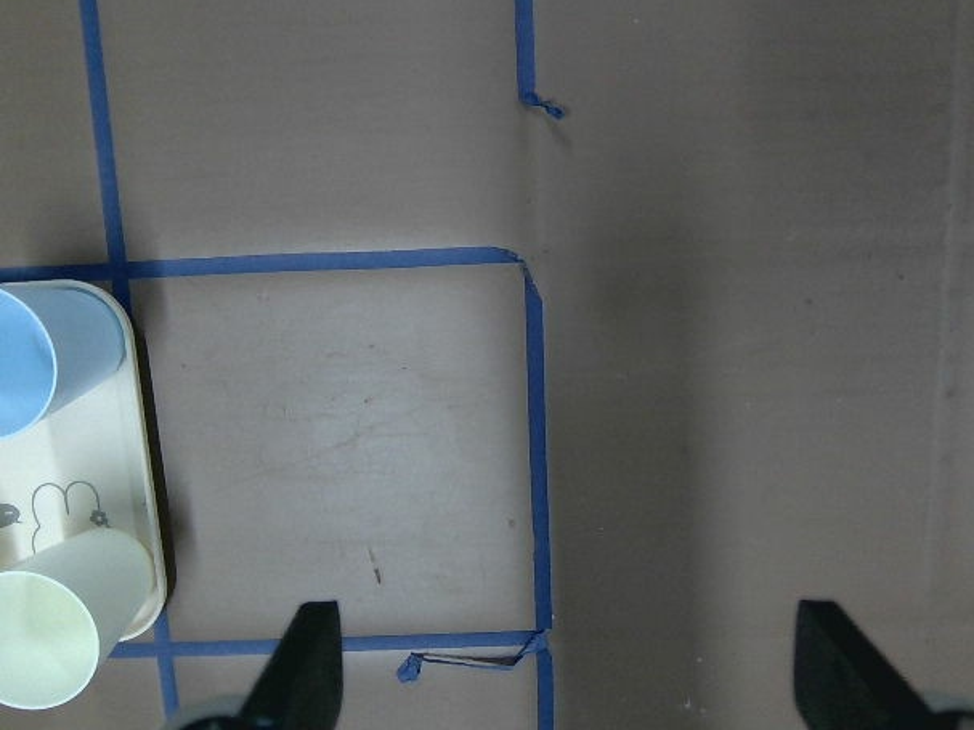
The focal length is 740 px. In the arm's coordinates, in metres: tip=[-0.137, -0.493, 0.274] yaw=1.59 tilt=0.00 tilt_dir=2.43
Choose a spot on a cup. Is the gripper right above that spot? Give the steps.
Cup: pixel (61, 337)
Where the gripper would land: (541, 391)
Offset right in the picture ≈ -0.239 m
Offset up in the picture ≈ 0.046 m
Picture right, in the arm's axes = (cos(yaw), sin(yaw)) = (cos(1.59), sin(1.59)) = (-0.019, 1.000)
Picture up, in the arm's axes = (-sin(yaw), cos(yaw)) = (-1.000, -0.019)
Move = offset right * picture right + offset up * picture up = -0.239 * (-0.019, 1.000) + 0.046 * (-1.000, -0.019) = (-0.041, -0.240) m
New position = tip + move = (-0.137, -0.493) + (-0.041, -0.240) = (-0.178, -0.733) m
Distance to move = sqrt((-0.041)^2 + (-0.240)^2) = 0.243 m
Lined up (within 0.02 m)? 0.243 >= 0.02, so no
